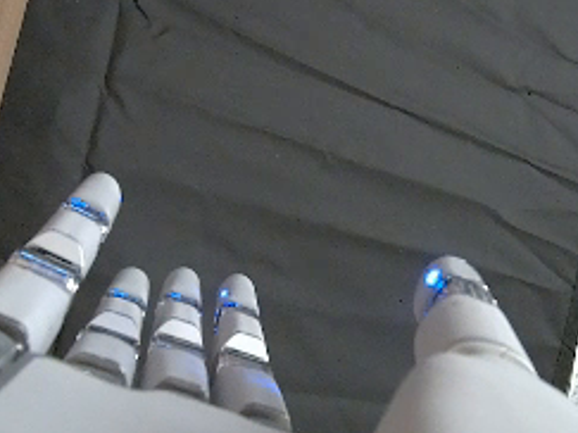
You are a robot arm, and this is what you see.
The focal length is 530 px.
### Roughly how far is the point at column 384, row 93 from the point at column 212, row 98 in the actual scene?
~24 cm

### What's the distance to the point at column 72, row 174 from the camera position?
~55 cm

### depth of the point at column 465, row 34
~77 cm

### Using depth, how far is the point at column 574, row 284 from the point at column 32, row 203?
~77 cm

